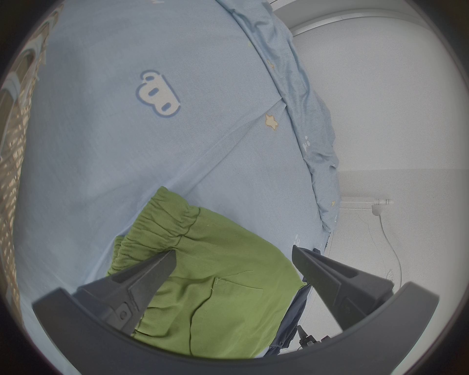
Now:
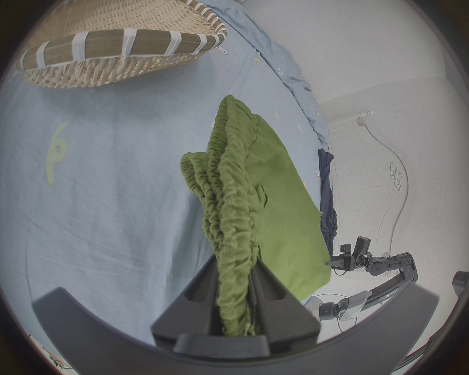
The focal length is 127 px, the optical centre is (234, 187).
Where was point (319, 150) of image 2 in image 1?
[315, 251]
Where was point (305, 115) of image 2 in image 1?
[317, 202]
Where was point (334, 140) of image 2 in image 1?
[340, 221]
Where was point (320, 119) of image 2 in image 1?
[334, 207]
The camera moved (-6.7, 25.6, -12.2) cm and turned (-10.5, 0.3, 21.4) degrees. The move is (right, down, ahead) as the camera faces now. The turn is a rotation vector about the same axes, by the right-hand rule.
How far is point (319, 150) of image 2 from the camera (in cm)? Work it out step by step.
Same point in image 1: (315, 251)
Lens distortion: too large to triangulate
Estimated depth ≈ 61.8 cm
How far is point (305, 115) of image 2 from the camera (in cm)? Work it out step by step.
Same point in image 1: (317, 202)
Lens distortion: too large to triangulate
Estimated depth ≈ 60.3 cm
